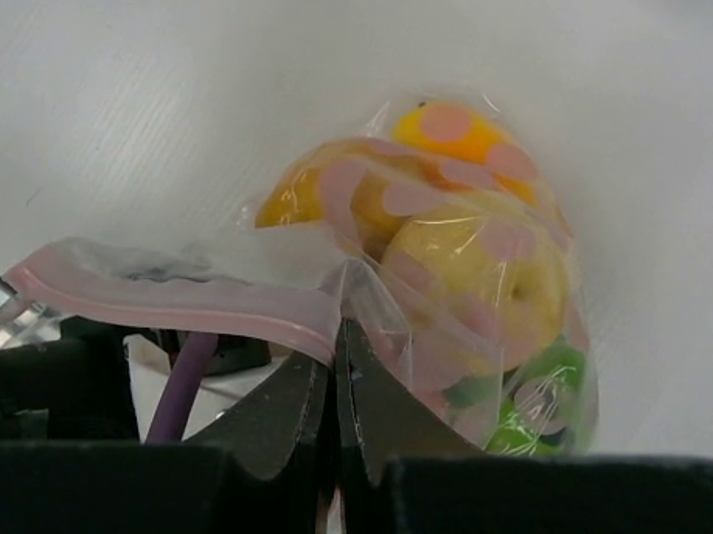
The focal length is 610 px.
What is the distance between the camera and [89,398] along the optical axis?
0.20 m

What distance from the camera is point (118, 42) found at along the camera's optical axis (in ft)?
1.19

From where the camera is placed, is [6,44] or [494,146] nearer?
[494,146]

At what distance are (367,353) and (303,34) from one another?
0.28 m

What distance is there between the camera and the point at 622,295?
34.1 cm

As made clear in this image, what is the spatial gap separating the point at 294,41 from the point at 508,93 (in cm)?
12.9

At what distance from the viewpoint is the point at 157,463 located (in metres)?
0.03

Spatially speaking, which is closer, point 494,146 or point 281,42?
point 494,146

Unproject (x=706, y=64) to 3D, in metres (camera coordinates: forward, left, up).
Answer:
(0.336, -0.196, 0.113)

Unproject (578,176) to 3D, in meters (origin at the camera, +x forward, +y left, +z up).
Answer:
(0.342, -0.125, 0.051)

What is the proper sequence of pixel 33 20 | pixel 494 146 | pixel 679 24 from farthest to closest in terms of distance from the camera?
pixel 33 20
pixel 679 24
pixel 494 146

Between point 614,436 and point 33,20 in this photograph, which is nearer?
point 614,436

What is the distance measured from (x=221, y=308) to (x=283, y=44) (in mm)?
265

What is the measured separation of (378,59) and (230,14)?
3.68 inches

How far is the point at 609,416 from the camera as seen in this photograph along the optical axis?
0.34m

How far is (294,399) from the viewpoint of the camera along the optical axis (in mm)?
94

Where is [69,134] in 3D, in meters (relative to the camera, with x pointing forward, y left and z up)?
(0.367, 0.177, 0.082)

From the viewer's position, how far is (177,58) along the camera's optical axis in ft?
1.18

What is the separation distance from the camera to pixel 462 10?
1.136 feet

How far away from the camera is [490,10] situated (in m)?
0.34

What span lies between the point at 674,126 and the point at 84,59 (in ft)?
1.15

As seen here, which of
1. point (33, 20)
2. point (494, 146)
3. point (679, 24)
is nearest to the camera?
point (494, 146)

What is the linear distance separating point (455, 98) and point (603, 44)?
0.290 feet
